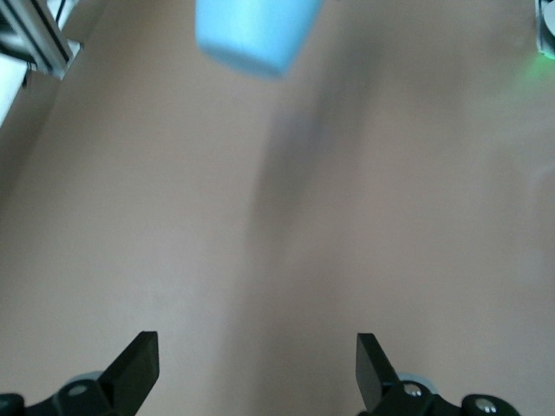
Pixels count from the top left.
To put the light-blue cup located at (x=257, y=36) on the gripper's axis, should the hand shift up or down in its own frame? Up.
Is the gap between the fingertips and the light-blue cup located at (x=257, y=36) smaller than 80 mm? No.
